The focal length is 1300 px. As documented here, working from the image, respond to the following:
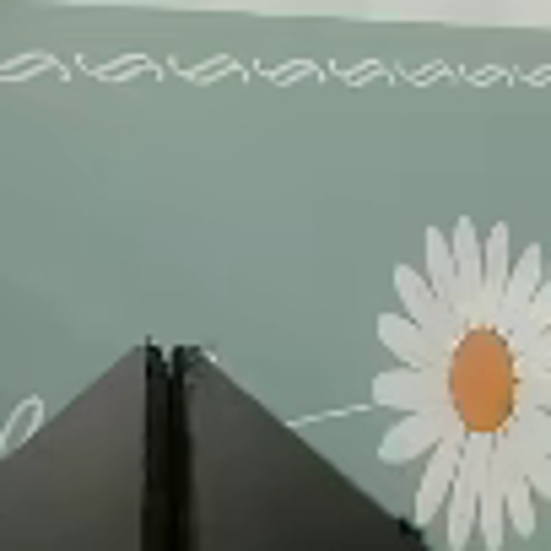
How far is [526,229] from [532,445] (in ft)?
0.270

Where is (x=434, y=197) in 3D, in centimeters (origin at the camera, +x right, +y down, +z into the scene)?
(5.7, -2.8, 47.4)

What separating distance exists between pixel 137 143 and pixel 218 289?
2.08 inches

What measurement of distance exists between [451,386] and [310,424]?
0.071 meters

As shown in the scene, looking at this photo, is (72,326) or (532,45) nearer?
(72,326)

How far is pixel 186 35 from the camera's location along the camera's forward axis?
0.397 meters

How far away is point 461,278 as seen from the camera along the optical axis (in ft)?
1.579

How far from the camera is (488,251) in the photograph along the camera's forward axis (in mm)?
493

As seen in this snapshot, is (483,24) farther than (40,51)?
Yes

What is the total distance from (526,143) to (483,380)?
0.317 ft

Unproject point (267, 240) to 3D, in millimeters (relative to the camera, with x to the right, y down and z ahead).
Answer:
(-3, -11, 417)

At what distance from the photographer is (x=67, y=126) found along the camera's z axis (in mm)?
366

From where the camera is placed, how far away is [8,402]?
349 mm

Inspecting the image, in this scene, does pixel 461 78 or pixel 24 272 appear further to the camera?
pixel 461 78

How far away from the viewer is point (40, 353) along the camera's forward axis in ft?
1.169

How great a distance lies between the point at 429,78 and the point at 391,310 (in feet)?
0.288

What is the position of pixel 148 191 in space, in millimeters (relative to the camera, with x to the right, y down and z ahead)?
(-38, -25, 384)

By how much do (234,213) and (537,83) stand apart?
171mm

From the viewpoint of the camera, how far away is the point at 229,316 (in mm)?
404

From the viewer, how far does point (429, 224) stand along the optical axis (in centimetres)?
47.0

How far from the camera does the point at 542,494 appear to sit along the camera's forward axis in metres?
0.508
